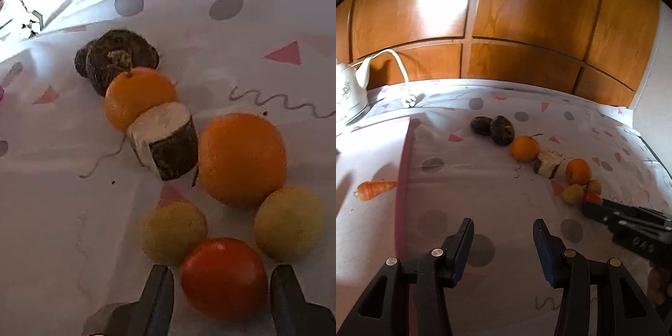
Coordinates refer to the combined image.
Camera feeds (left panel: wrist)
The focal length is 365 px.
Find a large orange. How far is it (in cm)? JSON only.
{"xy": [243, 160], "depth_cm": 13.6}
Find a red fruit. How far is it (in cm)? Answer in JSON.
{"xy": [224, 277], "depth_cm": 11.2}
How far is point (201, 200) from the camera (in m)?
0.16
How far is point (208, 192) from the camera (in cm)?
14.9
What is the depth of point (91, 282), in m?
0.15
